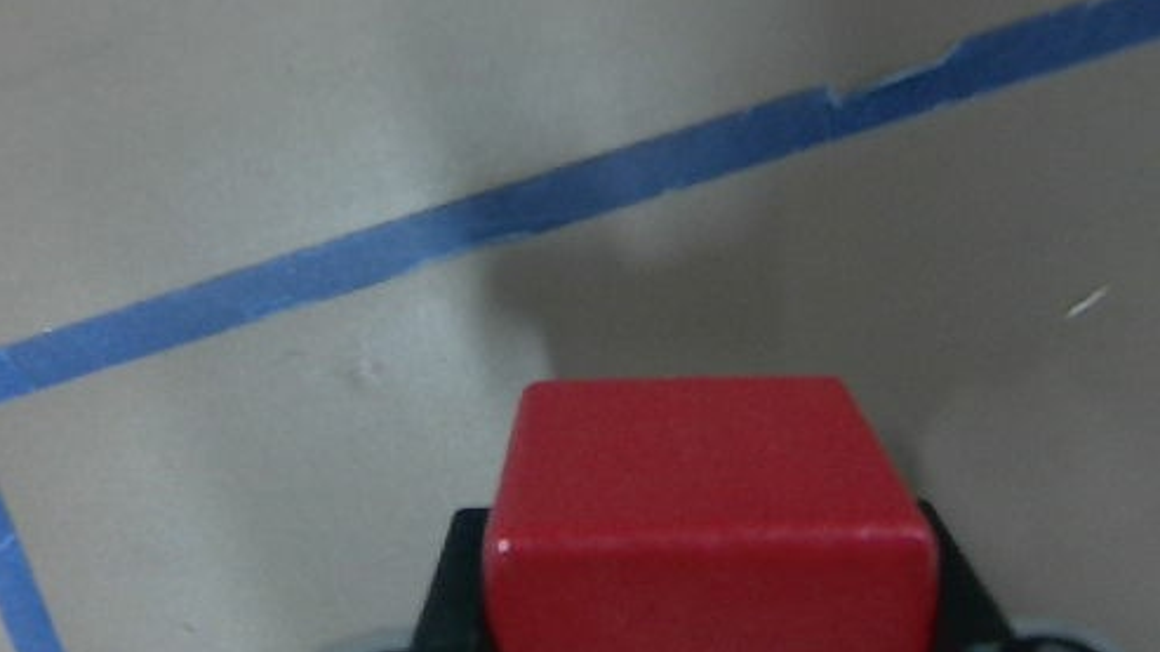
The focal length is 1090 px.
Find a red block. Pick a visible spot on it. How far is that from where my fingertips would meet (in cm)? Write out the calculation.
Where the fingertips would meet: pixel (688, 562), depth ≈ 16.0 cm
Red block: pixel (709, 561), depth ≈ 12.4 cm
Ahead = object depth - fingertip depth = 12.4 - 16.0 = -3.6 cm
Right of the fingertips ≈ 0.0 cm
Down from the fingertips ≈ -1.3 cm
Distance = sqrt(ahead^2 + right^2 + down^2) = sqrt((-3.6)^2 + 0.0^2 + (-1.3)^2) = 3.8 cm
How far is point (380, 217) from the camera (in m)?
0.196
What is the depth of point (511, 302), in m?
0.196
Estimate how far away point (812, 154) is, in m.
0.188
